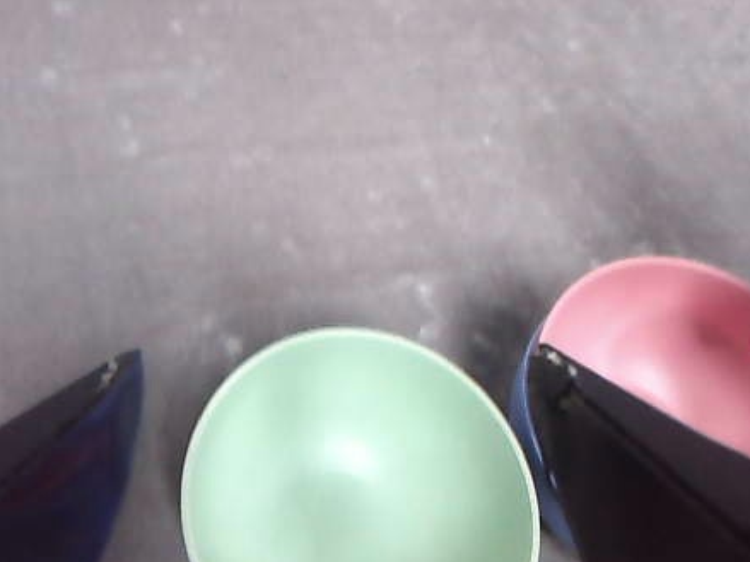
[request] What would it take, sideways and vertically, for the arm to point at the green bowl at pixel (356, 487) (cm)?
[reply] 0.9 cm to the right, 19.0 cm down
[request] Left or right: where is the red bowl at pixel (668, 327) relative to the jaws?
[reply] Right
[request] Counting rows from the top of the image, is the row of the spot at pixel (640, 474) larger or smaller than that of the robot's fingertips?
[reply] Larger
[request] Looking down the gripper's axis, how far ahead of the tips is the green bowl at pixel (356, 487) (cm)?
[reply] Approximately 20.0 cm
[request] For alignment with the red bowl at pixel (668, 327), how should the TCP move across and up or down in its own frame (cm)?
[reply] 18.1 cm to the right, 13.4 cm down
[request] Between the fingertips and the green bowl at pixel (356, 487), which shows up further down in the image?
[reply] The green bowl at pixel (356, 487)
